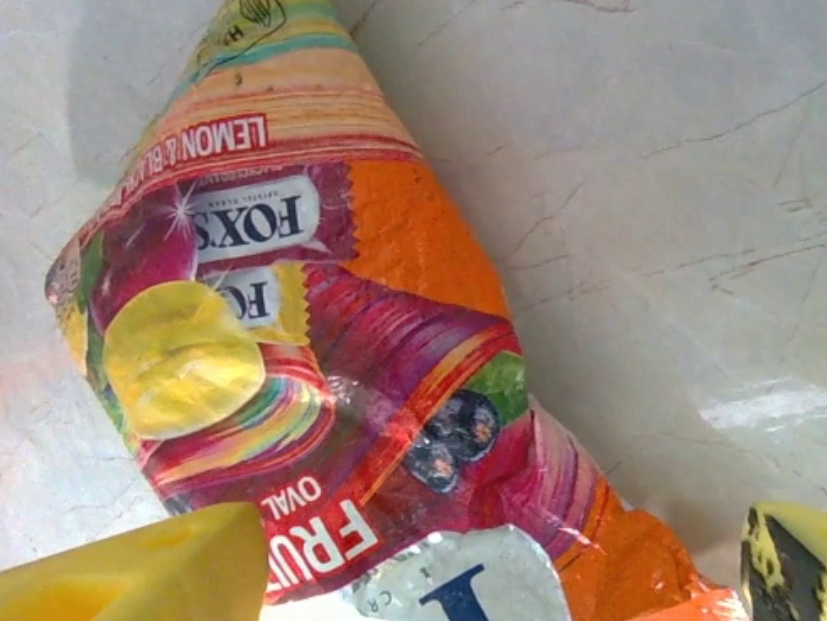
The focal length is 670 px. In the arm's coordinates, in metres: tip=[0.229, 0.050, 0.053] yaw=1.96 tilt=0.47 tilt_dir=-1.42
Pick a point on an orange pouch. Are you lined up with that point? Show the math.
Orange pouch: at (281, 306)
Spot straight below the gripper: (546, 473)
Error right in the image: about -0.043 m
Error up in the image: about 0.025 m
Image right, in the arm's axes = (cos(yaw), sin(yaw)) = (cos(1.96), sin(1.96)) = (-0.379, 0.925)
Image up, in the arm's axes = (-sin(yaw), cos(yaw)) = (-0.925, -0.379)
Move = error right * image right + error up * image up = -0.043 * (-0.379, 0.925) + 0.025 * (-0.925, -0.379) = (-0.007, -0.049) m
Goal = tip + move = (0.229, 0.050) + (-0.007, -0.049) = (0.222, 0.001) m
Distance to move = sqrt((-0.007)^2 + (-0.049)^2) = 0.049 m
Lined up (within 0.02 m)? 0.049 >= 0.02, so no
